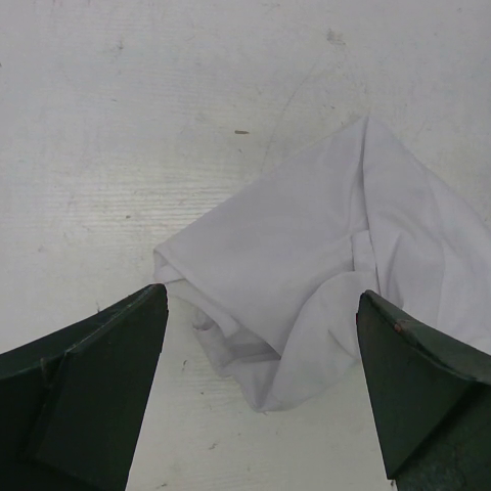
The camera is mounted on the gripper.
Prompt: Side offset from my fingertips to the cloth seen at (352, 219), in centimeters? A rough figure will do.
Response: 8cm to the right

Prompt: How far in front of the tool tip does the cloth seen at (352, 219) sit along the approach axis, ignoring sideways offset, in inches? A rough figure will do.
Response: 7in

